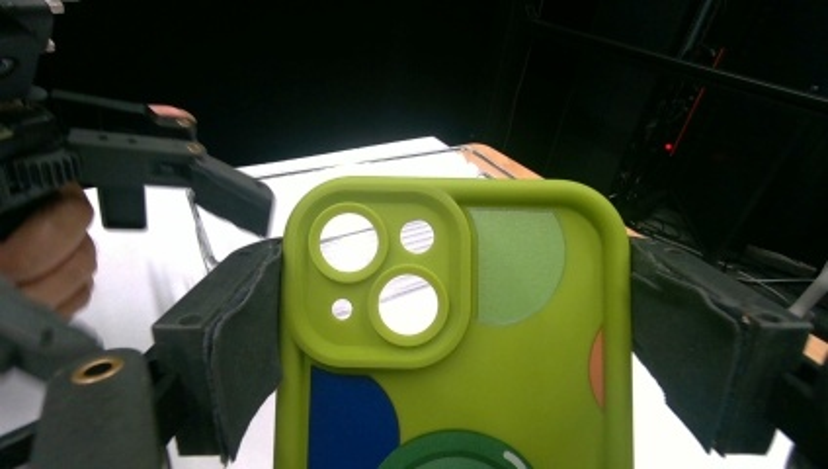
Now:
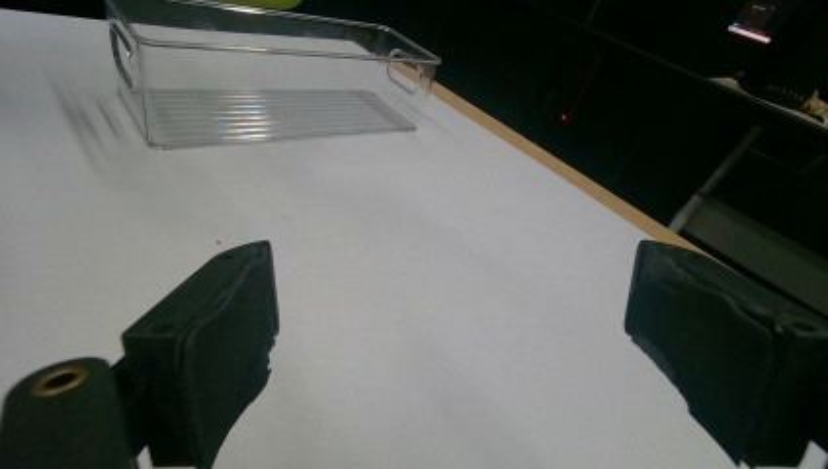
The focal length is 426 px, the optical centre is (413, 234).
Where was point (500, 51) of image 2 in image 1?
[590, 91]
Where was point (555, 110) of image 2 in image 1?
[658, 142]
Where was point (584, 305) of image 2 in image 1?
out of view
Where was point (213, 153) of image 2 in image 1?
hidden
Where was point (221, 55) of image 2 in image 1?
hidden
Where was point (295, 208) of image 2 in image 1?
hidden
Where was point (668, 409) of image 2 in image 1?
out of view
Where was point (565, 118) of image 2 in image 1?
[670, 147]
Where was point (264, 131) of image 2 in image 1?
hidden
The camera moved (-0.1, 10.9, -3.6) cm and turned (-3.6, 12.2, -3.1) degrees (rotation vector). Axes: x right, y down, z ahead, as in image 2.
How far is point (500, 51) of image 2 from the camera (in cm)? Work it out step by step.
In image 1: (590, 91)
Lens distortion: small
With the camera's turn undone = (590, 91) rotated by (3.6, -12.2, 3.1) degrees = (501, 78)
Disparity in y = 78 − 51 = 27 px
Pixels from centre = 78 − 234 = -156 px
Depth = (focal length × move down − pixels from centre × move ahead) ÷ disparity = (426 × 10.9 − (-156) × (-3.6)) ÷ 27 = (4643.4 − 561.6) ÷ 27 = 4081.8 ÷ 27 = 151.2 cm
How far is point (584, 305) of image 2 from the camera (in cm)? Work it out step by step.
In image 1: out of view, so can't triangulate
Depth ≈ 29.3 cm
